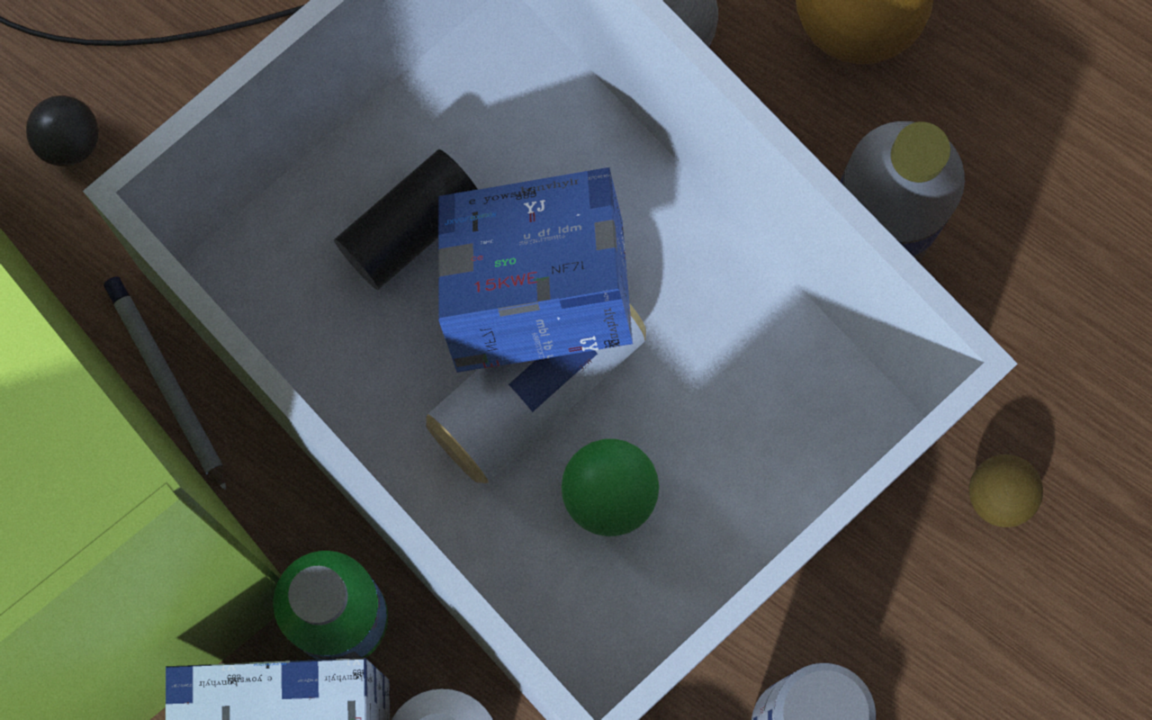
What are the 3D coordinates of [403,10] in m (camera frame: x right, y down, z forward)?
(-0.100, -0.202, 1.236)

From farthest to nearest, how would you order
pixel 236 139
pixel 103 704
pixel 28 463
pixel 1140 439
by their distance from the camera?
pixel 1140 439
pixel 236 139
pixel 103 704
pixel 28 463

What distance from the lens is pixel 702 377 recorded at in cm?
128.5

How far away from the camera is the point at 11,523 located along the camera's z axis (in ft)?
2.797

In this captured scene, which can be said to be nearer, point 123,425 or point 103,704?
point 123,425

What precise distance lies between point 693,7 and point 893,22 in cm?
11.9

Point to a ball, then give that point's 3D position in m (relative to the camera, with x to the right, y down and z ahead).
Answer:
(62, 130), at (-0.305, -0.136, 1.272)

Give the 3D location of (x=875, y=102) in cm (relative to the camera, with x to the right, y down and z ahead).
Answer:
(18.6, -16.0, 132.7)

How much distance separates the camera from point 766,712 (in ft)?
3.807

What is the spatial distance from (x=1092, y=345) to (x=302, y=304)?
47.8 centimetres

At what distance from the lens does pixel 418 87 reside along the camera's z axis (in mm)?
1321

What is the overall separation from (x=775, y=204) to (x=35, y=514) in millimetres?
512

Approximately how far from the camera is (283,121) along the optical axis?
1233 mm

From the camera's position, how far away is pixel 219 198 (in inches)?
49.47

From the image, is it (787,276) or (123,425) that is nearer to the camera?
(123,425)

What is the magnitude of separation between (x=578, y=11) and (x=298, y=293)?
0.784 ft

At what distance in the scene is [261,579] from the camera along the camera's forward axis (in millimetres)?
1123

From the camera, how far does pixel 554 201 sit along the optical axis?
4.041 feet
